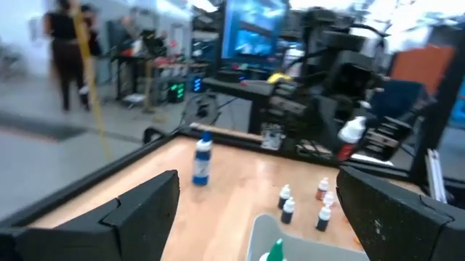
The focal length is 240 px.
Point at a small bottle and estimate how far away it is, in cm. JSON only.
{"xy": [204, 144], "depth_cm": 46.2}
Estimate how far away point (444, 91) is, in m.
0.559
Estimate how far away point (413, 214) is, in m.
0.065
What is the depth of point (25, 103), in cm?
318.4
